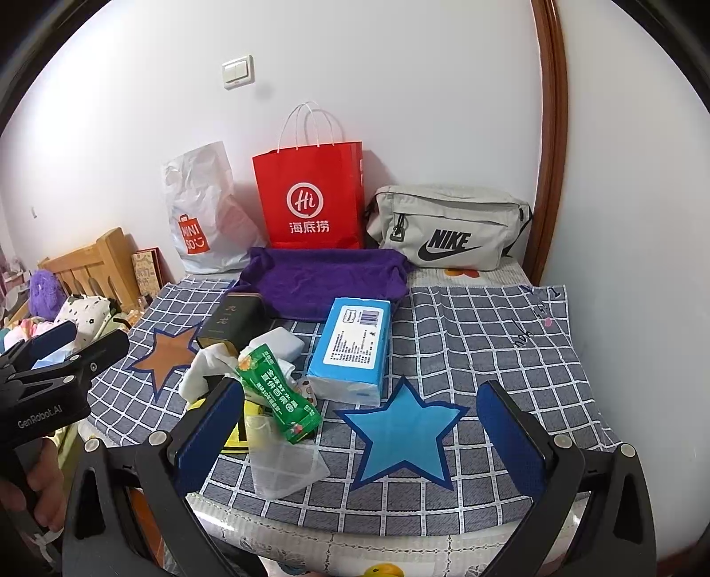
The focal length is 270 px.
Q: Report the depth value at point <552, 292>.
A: roughly 0.502 m
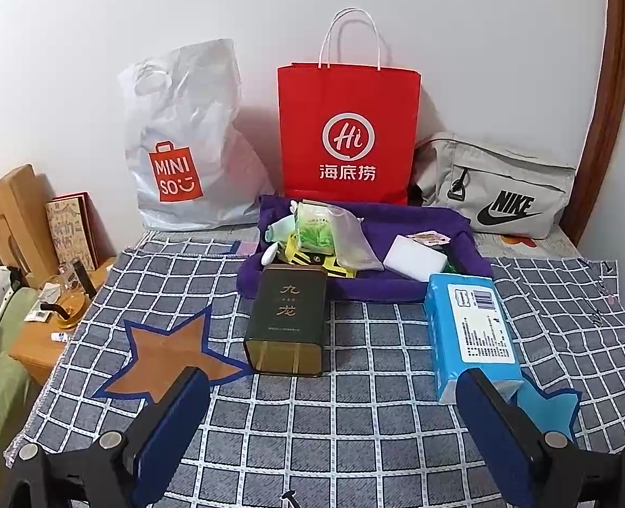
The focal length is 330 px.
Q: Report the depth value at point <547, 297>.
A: roughly 0.437 m
